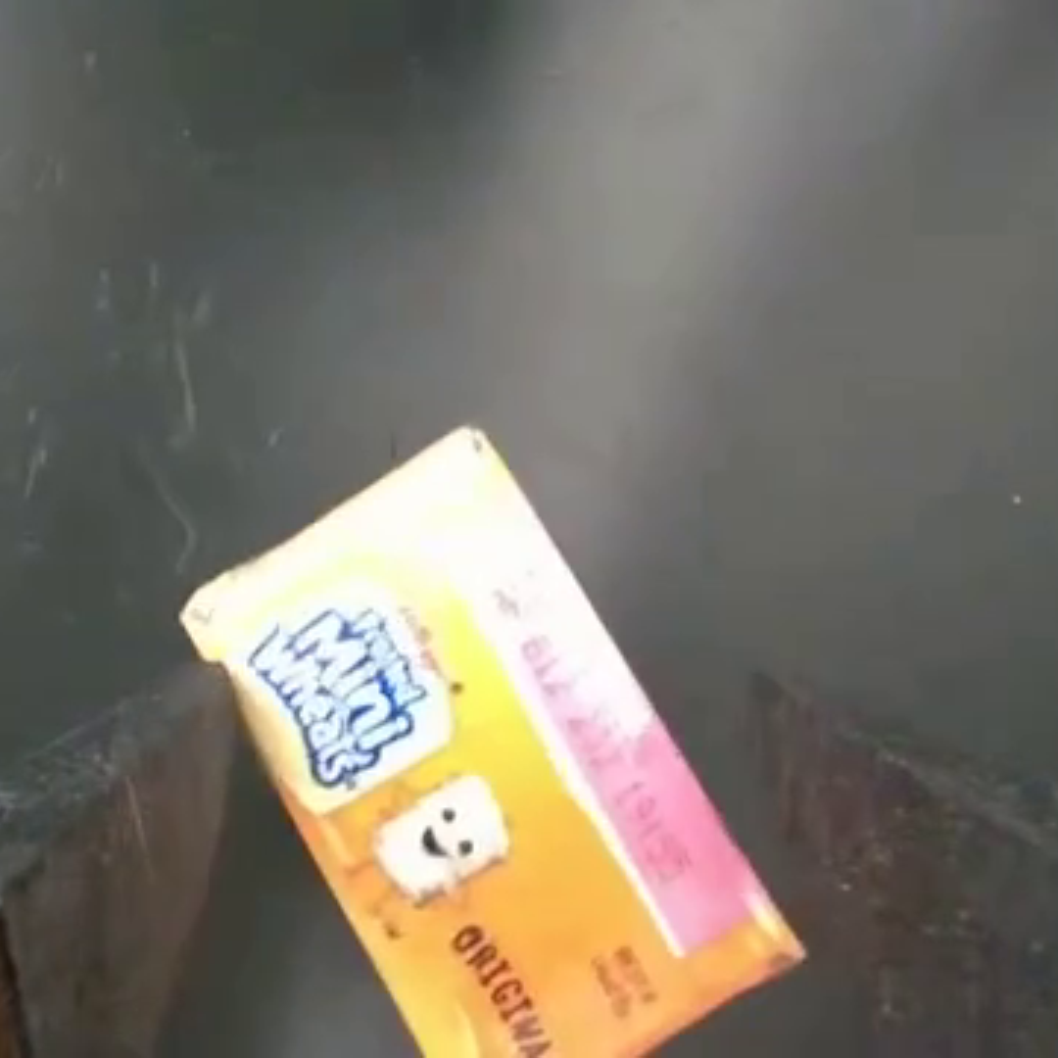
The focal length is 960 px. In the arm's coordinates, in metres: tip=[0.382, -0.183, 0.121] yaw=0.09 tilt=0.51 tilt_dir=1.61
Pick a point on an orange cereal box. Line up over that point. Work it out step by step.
Orange cereal box: pixel (551, 894)
Spot straight below the gripper: (493, 703)
Error right in the image ~ 0.006 m
Error up in the image ~ -0.022 m
Image right, in the arm's axes = (cos(yaw), sin(yaw)) = (cos(0.09), sin(0.09)) = (0.996, 0.090)
Image up, in the arm's axes = (-sin(yaw), cos(yaw)) = (-0.090, 0.996)
Move = error right * image right + error up * image up = 0.006 * (0.996, 0.090) + (-0.022) * (-0.090, 0.996) = (0.008, -0.021) m
Target = tip + move = (0.382, -0.183) + (0.008, -0.021) = (0.390, -0.204) m
Length of the move = sqrt(0.008**2 + (-0.021)**2) = 0.022 m
Lined up to begin with (within 0.02 m)? 0.022 >= 0.02, so no
